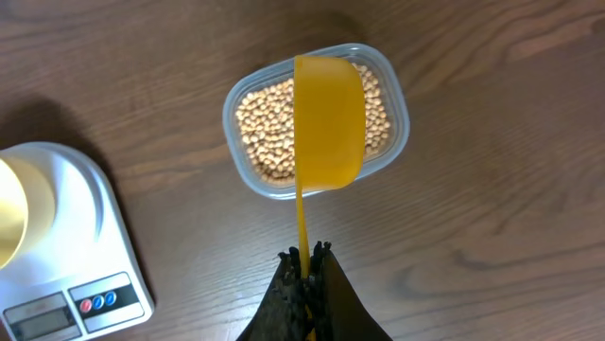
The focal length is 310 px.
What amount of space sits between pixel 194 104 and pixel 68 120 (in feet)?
0.475

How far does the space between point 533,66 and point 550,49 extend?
27 millimetres

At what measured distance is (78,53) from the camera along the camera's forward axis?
1.127 ft

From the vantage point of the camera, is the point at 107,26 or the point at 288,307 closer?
the point at 288,307

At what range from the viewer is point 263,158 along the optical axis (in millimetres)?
293

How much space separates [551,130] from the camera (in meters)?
0.344

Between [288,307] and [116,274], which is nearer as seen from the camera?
[288,307]

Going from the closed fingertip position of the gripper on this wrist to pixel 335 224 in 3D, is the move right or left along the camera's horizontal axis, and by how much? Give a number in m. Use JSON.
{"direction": "right", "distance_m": 0.040}

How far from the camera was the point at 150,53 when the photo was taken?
0.343 meters

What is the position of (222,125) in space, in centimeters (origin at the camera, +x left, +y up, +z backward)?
(8.6, 4.9, -34.5)

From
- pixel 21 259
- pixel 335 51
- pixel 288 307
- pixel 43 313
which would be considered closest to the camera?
pixel 288 307

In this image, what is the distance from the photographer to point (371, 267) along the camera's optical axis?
1.141ft

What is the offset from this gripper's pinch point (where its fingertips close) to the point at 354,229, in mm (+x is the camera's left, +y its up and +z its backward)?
(-62, -34, -252)

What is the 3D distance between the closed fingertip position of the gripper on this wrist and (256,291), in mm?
278

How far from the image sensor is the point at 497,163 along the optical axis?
1.132 feet

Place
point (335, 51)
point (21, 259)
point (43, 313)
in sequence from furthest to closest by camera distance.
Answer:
point (43, 313) → point (21, 259) → point (335, 51)

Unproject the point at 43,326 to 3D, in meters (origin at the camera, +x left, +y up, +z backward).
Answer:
(0.278, -0.170, -0.330)

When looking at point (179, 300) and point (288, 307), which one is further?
point (179, 300)

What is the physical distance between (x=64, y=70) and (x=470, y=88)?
45.9cm

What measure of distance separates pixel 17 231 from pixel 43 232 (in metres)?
0.030

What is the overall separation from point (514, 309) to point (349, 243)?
0.672 feet

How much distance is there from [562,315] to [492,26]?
0.338 m

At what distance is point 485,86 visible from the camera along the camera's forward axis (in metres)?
0.344

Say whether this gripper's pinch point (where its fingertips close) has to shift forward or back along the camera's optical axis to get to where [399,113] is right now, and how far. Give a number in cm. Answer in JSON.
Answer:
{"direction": "forward", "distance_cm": 17.7}

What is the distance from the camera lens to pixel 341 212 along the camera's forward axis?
0.347 metres

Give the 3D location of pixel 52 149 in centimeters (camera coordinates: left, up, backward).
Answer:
(25.5, 2.0, -31.4)

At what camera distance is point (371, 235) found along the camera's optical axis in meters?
0.347
